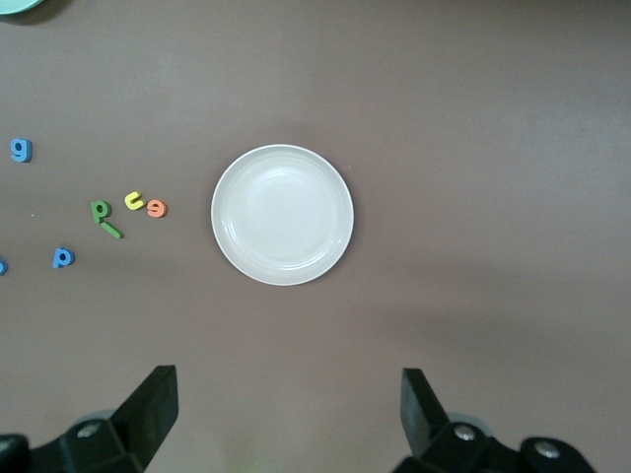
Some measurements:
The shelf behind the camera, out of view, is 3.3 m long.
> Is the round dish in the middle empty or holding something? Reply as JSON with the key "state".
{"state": "empty"}
> The spot at pixel (365, 204) is how far from the camera in m?
Approximately 0.544 m.
> What is the distance between the camera and the point at (283, 213) in m?
Approximately 0.550 m.
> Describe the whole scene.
A round white plate sits near the middle of a plain grey-brown surface, with small colourful letter shapes scattered to its left. Two dark gripper fingers reach in from the bottom edge, and part of a mint-green rounded object shows in the top left corner.
> Where along the depth axis is the spot at pixel (249, 257), counting from the camera in m?
Approximately 0.562 m.
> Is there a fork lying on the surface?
No, there is no fork in view.
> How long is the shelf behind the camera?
3.3 m
